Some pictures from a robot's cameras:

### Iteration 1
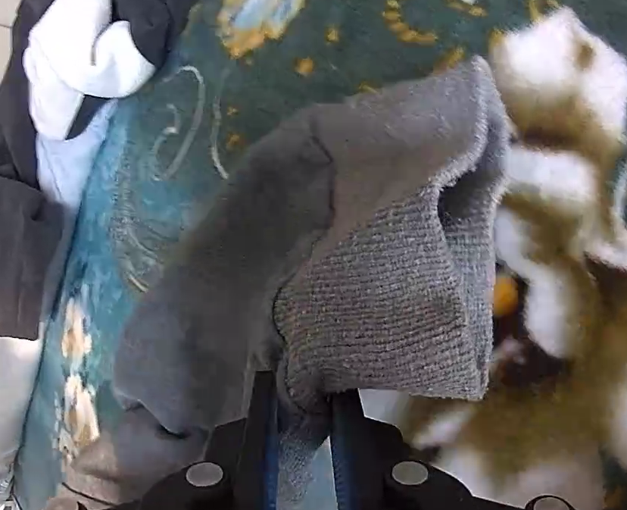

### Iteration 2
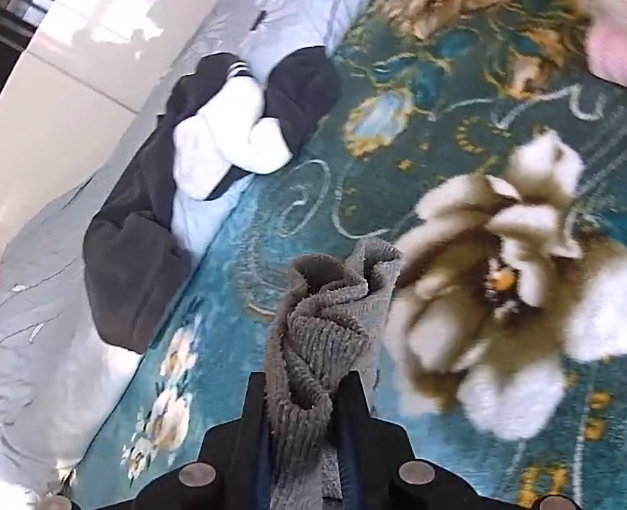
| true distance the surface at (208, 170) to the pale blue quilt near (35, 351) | 74.7 cm |
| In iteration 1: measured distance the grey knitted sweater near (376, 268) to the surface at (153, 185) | 22.1 cm |
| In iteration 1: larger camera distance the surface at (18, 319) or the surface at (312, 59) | The surface at (18, 319) |
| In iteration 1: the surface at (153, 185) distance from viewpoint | 28.6 cm |
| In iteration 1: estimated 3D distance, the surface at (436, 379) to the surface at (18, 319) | 38.0 cm |
